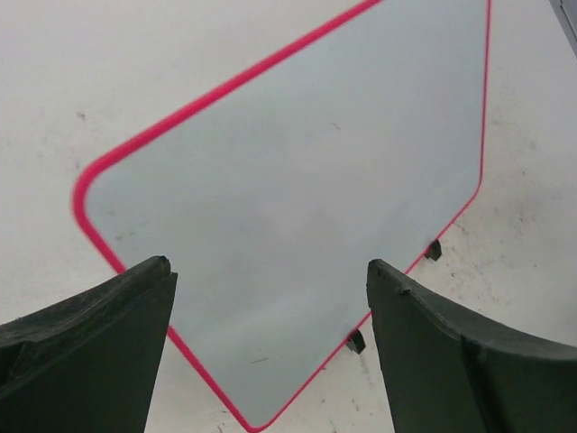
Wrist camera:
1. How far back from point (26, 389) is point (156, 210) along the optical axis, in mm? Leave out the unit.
151
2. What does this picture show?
A pale, flat panel with rounded corners and a pinkish-red edge is seen beyond two dark gripper fingers, over a light surface.
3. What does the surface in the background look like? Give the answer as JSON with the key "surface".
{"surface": "plain, light grey or off-white"}
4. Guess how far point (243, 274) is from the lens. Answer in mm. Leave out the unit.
278
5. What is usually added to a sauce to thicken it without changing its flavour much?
Cornstarch mixed with cold water
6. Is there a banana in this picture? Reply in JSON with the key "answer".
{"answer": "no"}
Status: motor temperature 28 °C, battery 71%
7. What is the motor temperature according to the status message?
The motor temperature is 28 °C.
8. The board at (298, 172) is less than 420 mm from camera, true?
Yes
